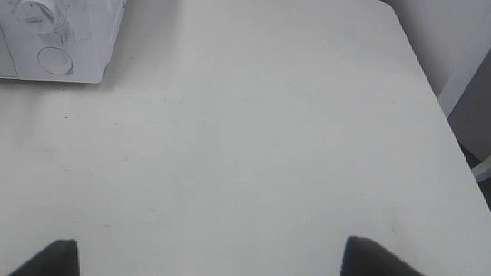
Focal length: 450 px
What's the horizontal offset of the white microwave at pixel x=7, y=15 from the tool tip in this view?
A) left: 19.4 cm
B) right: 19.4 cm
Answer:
A
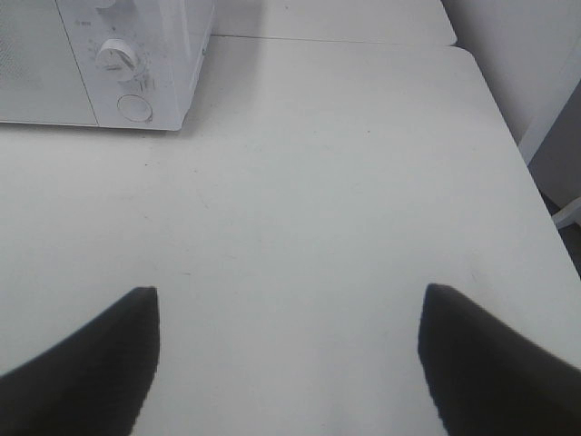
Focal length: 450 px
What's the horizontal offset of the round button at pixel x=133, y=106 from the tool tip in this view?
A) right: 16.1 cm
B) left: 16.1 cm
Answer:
B
